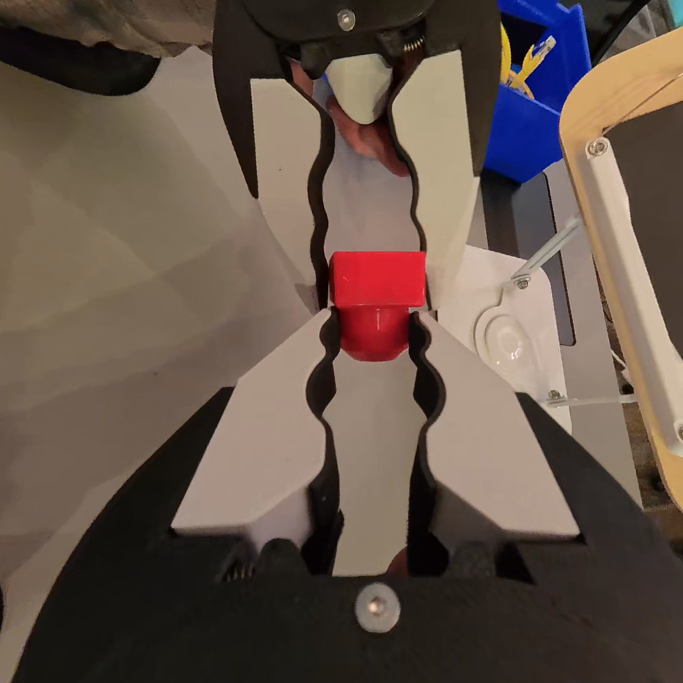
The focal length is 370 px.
Question: Guess how far point (92, 199) is from the lens. In mm, please. Leave out the unit.
Answer: 305

Question: Looking from the camera, how much further away is point (520, 146) than point (530, 551), in mm? Leave out the unit.
Answer: 363

Question: Guess how far point (101, 380) is from the lens. In mm, please. Leave out the unit.
Answer: 273

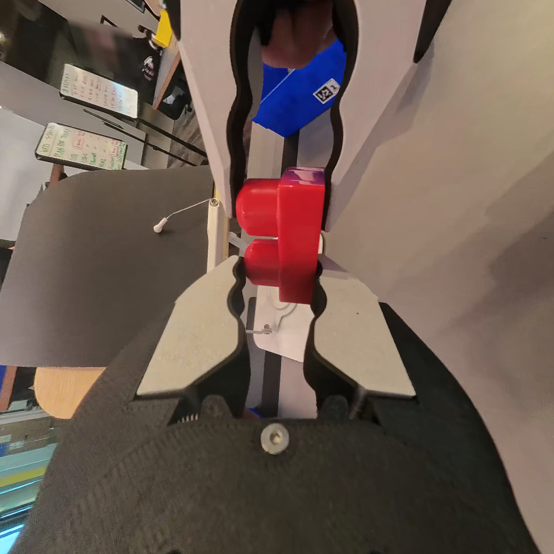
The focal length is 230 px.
Question: Guess how far point (137, 109) is from the lens. In mm, please. Leave out the unit.
Answer: 1298

Question: Looking from the camera, how much further away is point (33, 170) than point (207, 257), in mm? Leave out the unit.
Answer: 2917

Question: Guess how far point (9, 379) is from the lens. In mm, please. Leave out the unit.
Answer: 1006

